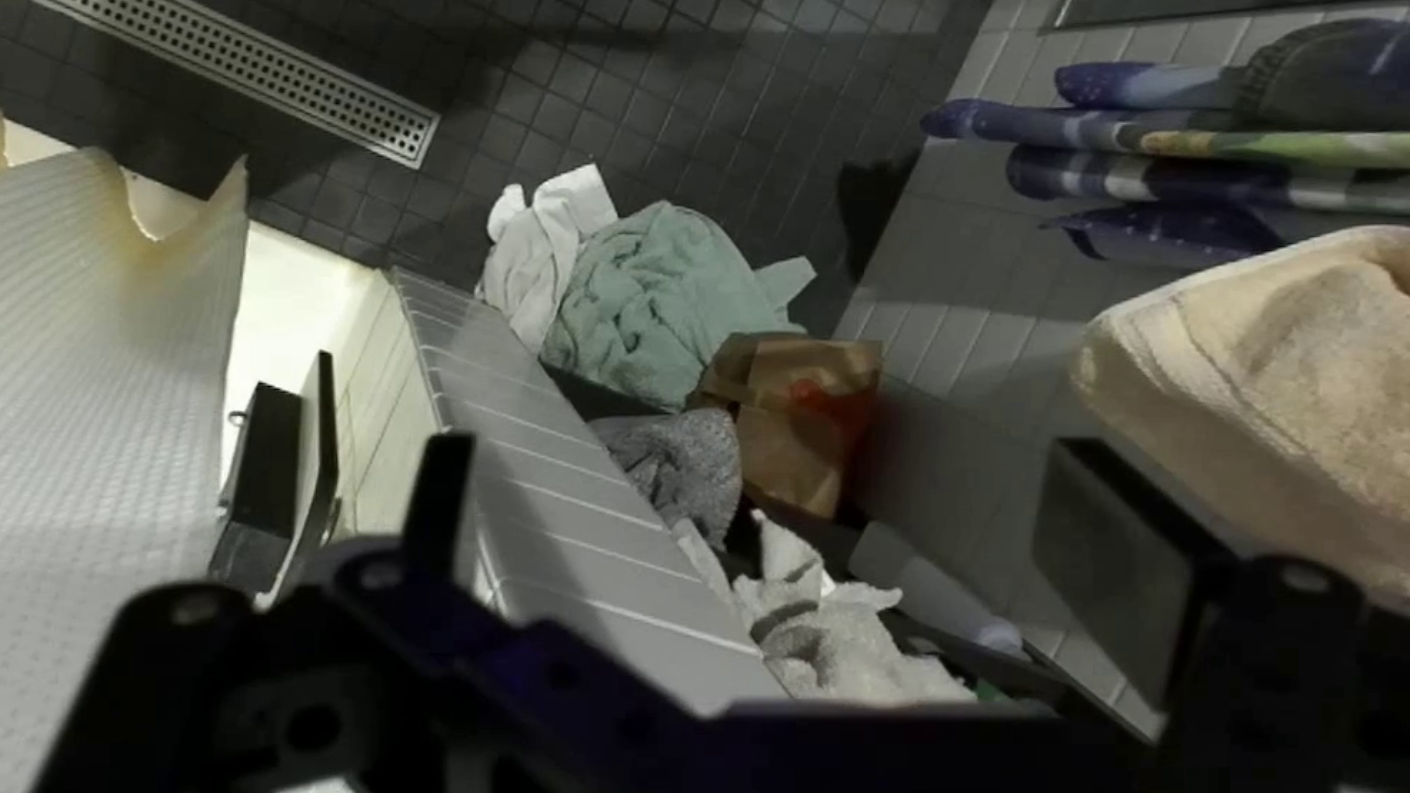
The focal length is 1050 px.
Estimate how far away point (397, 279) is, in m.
1.201
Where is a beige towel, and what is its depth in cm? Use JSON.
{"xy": [1312, 383], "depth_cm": 52.2}
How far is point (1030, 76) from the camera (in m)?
1.238
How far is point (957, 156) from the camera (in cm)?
131.1
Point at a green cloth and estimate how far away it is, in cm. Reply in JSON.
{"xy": [662, 295], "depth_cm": 131.0}
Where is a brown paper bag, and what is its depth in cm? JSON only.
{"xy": [796, 412], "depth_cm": 113.9}
